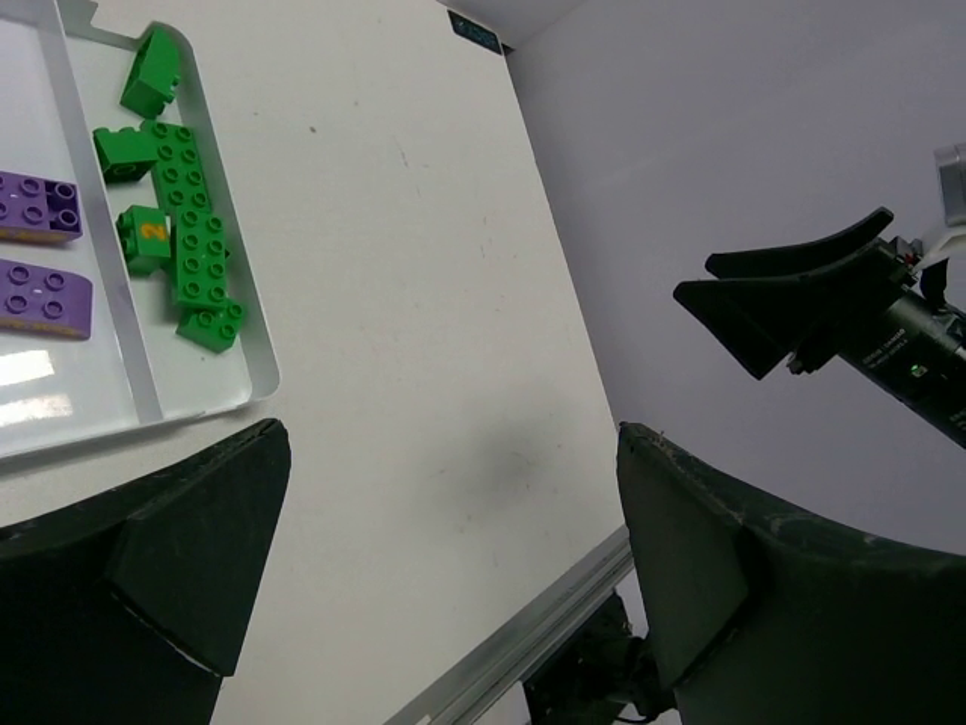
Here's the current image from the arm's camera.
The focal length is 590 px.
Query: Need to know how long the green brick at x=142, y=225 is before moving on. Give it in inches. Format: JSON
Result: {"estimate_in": 1.5}
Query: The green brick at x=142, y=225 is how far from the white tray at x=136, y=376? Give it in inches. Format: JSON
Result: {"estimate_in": 3.6}
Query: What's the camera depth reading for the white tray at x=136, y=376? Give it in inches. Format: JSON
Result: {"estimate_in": 13.8}
